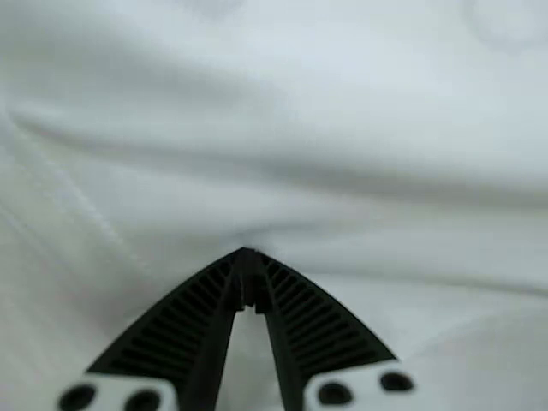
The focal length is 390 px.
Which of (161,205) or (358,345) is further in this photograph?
(161,205)

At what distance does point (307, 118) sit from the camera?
111 millimetres

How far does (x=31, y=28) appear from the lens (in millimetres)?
103

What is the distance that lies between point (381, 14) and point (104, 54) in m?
0.081

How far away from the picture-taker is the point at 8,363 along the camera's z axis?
14.2 cm

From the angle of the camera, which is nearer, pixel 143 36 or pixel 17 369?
pixel 143 36

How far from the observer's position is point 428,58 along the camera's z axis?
11.9 cm

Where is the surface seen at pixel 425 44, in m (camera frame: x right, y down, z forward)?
(0.046, -0.049, 0.118)

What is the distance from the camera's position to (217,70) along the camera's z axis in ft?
0.363

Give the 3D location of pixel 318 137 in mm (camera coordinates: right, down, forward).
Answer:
(13, -20, 111)

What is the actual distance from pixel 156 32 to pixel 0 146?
0.191 feet

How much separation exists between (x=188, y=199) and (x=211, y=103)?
0.032 metres

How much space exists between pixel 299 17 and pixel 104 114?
6.4 cm

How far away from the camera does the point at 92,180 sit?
12.5 cm

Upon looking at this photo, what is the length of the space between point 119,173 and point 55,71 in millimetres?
33

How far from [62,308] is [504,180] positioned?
153 mm

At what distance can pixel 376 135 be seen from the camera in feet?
0.365

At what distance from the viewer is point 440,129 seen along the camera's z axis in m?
0.113

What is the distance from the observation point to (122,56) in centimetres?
10.8

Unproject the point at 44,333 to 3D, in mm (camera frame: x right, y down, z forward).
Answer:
(-83, 46, 140)
